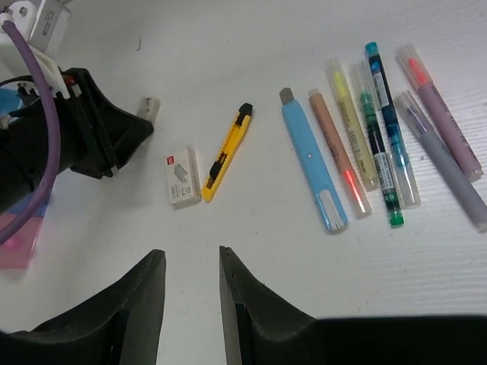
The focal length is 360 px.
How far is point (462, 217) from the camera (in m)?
0.259
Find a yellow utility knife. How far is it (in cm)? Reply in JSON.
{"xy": [238, 130], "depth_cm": 35.2}
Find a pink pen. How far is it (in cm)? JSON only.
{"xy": [449, 130], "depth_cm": 26.2}
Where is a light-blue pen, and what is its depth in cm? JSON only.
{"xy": [325, 195], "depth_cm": 29.9}
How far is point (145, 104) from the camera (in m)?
0.415
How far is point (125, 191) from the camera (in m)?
0.420
